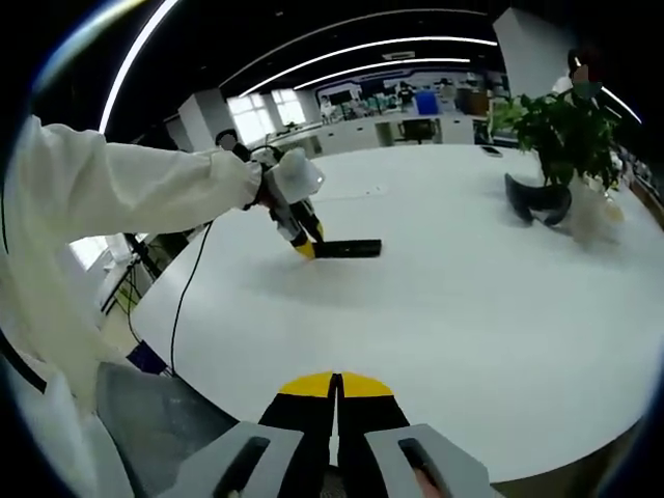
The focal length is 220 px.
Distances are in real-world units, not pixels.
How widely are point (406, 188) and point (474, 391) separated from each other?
0.514 meters

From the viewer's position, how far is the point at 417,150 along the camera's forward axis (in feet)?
2.624

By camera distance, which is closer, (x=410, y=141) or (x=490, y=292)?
(x=490, y=292)

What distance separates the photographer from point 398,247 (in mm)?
382

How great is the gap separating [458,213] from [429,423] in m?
0.404

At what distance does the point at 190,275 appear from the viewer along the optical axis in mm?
549

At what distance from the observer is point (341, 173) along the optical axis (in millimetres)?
777

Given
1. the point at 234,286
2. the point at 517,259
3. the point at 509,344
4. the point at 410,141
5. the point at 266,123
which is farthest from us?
the point at 266,123

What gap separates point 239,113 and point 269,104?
101.0 cm

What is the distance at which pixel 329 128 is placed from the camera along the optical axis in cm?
230.7

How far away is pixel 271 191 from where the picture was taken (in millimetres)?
318

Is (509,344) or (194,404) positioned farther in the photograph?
(194,404)

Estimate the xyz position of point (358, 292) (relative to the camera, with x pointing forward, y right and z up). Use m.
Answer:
(0.333, 0.038, -0.040)

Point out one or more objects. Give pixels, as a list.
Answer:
- potted green plant (560, 125)
- grey chair (156, 425)

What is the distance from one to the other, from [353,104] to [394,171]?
454.5 centimetres

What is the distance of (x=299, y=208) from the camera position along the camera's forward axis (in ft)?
1.268

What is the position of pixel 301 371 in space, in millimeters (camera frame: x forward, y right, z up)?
(258, -41, -137)

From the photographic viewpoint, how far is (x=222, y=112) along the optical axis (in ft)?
9.152
